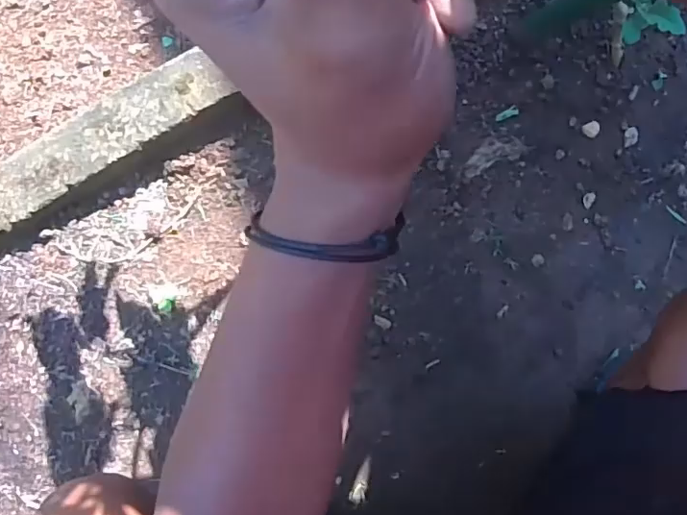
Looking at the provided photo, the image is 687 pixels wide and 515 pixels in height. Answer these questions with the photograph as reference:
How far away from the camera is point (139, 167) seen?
69.3 centimetres

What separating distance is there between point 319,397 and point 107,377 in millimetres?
551

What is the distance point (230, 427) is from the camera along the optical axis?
22.7cm

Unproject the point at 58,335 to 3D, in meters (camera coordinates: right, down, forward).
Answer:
(-0.357, 0.104, 0.675)

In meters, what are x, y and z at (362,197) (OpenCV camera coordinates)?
(0.005, -0.017, 0.165)

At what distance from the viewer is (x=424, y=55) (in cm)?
11.9

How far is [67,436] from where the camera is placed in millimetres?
663

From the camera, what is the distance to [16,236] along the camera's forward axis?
656 millimetres

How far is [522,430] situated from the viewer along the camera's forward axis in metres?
0.735

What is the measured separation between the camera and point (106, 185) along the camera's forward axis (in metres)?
0.685

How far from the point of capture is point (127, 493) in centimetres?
33.3

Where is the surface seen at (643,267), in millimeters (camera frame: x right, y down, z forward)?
(416, 21, 752)

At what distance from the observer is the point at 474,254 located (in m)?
0.740
